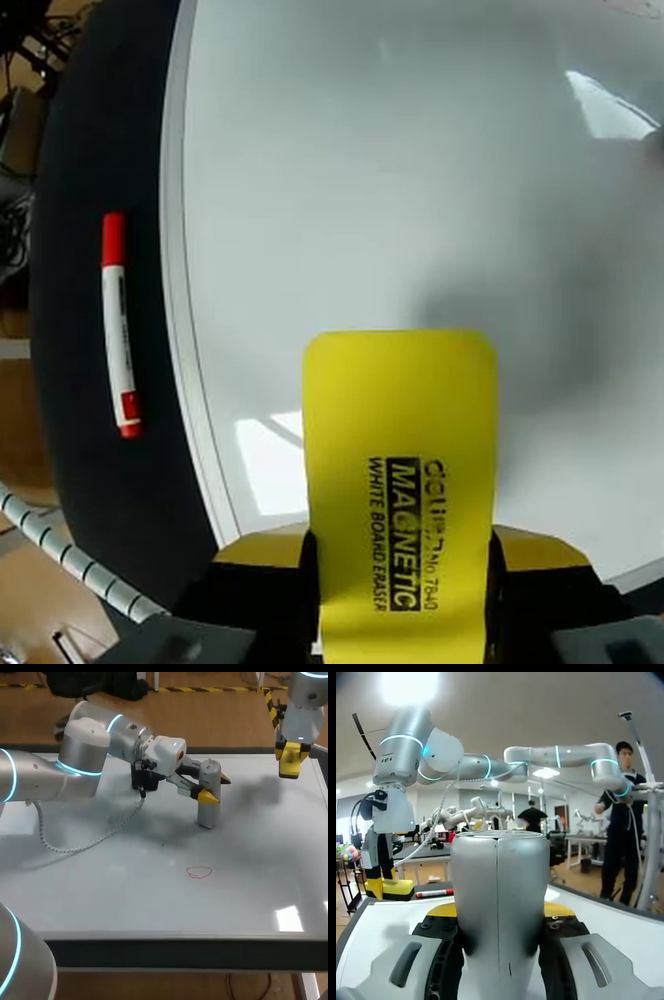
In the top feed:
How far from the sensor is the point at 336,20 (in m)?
0.212

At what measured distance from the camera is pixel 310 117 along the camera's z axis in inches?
8.22

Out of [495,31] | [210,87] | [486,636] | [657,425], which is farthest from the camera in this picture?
[210,87]

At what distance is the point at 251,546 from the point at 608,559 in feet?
0.693

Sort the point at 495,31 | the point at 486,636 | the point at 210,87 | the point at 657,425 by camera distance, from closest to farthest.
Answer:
1. the point at 486,636
2. the point at 657,425
3. the point at 495,31
4. the point at 210,87

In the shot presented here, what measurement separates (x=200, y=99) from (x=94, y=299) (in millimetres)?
150

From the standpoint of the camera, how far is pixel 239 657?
0.046 metres

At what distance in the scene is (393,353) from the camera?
0.095m

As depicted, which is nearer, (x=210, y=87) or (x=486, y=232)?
(x=486, y=232)

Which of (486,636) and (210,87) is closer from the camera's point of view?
(486,636)

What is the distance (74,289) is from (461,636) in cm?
30.0

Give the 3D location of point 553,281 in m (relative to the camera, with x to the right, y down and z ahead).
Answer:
(0.111, -0.027, 0.178)

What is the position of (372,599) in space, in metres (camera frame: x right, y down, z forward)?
(0.008, 0.070, 0.087)

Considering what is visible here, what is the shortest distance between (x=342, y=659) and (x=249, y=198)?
0.703 feet

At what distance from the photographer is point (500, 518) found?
17.8 cm

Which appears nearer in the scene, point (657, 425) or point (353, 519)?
point (353, 519)

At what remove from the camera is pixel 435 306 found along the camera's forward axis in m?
0.190

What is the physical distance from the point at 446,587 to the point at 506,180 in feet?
0.623

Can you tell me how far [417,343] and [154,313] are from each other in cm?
18.8

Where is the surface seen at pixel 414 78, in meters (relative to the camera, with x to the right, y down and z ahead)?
(0.041, -0.152, 0.198)

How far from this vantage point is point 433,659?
3.09 inches

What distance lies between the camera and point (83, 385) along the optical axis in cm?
24.1

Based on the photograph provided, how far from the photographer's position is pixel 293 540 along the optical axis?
0.087 m
